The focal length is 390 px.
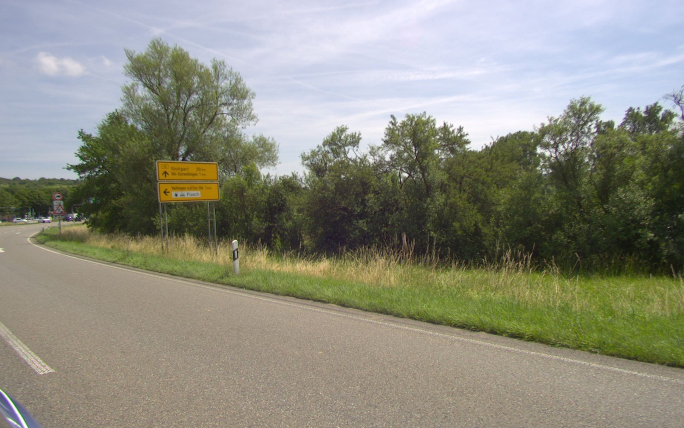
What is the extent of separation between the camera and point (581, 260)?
568 inches

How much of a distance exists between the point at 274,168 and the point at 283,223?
17.3 metres

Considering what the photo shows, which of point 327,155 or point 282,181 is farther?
point 282,181

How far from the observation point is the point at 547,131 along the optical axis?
15746 mm

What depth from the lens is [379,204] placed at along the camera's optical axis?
18.5m

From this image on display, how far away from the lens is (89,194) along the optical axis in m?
40.4

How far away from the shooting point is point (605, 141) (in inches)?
549

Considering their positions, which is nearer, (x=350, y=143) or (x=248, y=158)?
(x=350, y=143)

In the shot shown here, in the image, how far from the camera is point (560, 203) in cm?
1476

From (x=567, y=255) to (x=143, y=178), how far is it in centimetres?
2760

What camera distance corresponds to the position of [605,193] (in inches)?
588

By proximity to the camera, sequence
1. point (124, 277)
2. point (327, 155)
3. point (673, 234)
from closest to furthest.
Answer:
point (124, 277)
point (673, 234)
point (327, 155)

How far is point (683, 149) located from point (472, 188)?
701 cm

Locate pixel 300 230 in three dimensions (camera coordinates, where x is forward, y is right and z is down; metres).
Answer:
(20.73, -2.22, 0.85)

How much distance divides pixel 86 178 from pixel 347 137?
3567 cm

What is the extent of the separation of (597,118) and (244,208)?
17.5 metres

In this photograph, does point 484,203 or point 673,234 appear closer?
point 673,234

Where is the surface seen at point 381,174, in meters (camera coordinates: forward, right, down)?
(20.84, 2.07, -2.01)

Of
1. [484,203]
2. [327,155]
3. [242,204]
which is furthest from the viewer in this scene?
[242,204]

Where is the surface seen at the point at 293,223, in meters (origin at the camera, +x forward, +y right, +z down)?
(21.01, -2.60, 0.50)

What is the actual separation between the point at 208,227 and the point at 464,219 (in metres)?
14.5

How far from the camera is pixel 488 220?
16828 mm

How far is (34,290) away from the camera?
856 centimetres
